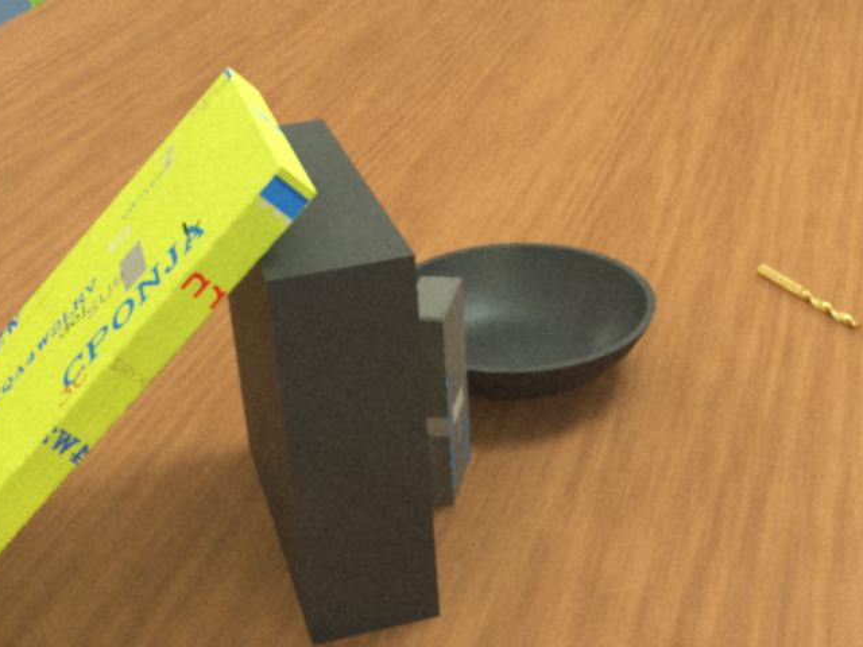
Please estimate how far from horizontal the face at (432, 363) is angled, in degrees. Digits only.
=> 90
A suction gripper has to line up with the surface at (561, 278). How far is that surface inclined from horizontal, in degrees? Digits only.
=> 55
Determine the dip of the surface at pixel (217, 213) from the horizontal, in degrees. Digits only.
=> 42
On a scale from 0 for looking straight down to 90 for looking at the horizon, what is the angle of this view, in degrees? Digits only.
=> 62
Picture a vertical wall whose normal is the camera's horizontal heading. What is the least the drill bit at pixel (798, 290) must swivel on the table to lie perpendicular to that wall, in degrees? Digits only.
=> 24
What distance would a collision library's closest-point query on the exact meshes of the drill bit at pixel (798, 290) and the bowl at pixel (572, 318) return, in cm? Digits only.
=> 7.1
